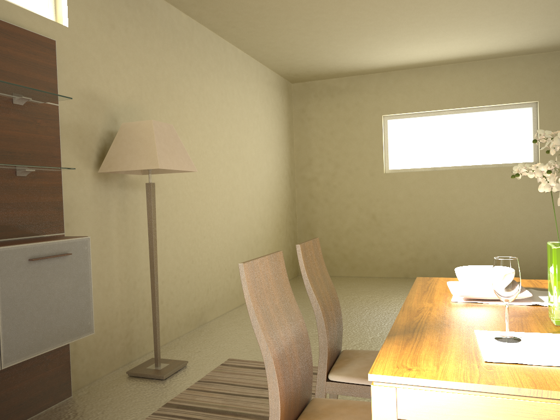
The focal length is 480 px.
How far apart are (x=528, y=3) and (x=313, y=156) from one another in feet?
11.7

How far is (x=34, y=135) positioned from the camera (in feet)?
9.43

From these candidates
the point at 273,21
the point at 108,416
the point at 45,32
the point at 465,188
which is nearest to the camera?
the point at 108,416

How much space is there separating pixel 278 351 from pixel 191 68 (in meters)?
3.73

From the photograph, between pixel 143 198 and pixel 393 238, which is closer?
pixel 143 198

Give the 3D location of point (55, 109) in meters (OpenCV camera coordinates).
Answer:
(-1.40, -0.63, 3.03)

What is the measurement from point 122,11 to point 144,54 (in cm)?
37

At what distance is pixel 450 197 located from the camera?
22.2ft

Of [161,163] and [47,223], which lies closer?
[47,223]

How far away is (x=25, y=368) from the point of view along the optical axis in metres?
2.77

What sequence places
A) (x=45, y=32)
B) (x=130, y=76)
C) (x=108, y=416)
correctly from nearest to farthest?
(x=108, y=416), (x=45, y=32), (x=130, y=76)

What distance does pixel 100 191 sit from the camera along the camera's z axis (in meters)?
3.45

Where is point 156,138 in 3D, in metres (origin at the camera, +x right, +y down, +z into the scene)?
(-0.83, -0.48, 3.27)

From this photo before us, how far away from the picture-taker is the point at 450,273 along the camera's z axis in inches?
268

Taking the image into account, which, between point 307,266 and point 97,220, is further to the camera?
point 97,220

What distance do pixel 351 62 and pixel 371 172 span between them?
162cm

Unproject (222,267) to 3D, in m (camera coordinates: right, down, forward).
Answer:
(-0.62, 0.61, 5.17)

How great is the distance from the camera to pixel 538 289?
6.78 ft

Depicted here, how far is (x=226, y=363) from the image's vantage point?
3614 mm

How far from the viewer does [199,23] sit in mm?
4851

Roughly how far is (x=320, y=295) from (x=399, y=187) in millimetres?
5187

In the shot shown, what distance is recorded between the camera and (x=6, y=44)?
2.71 m

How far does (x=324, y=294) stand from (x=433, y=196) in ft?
16.8
